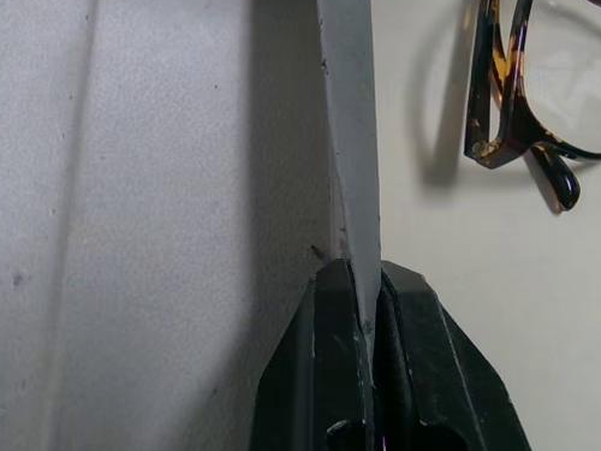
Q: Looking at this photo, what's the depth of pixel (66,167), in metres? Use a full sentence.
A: The camera is separated from pixel (66,167) by 0.108 m.
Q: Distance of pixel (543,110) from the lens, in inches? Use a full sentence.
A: Pixel (543,110) has a depth from the camera of 4.8 in.
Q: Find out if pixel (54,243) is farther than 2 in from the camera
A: yes
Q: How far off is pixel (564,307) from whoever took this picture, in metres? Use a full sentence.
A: From where the picture was taken, pixel (564,307) is about 0.110 m away.
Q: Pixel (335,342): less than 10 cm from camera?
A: yes
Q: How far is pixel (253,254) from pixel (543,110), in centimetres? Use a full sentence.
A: Taking depth into account, pixel (253,254) and pixel (543,110) are 8.6 cm apart.
